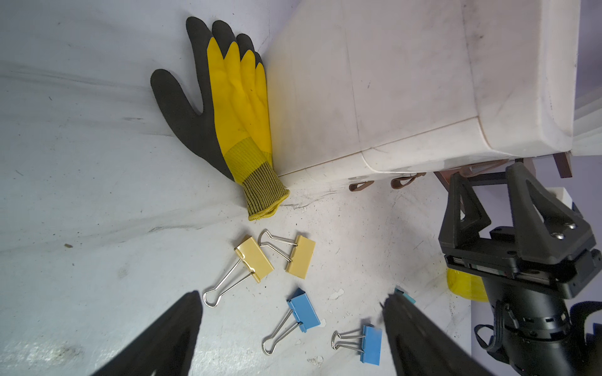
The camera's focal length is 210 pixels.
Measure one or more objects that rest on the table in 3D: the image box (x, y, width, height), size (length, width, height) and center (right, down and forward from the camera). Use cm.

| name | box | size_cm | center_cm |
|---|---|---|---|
| yellow black work glove | [150, 17, 139, 203] | [22.9, 12.8, 3.5] | [-9.5, -7.7, 25.0] |

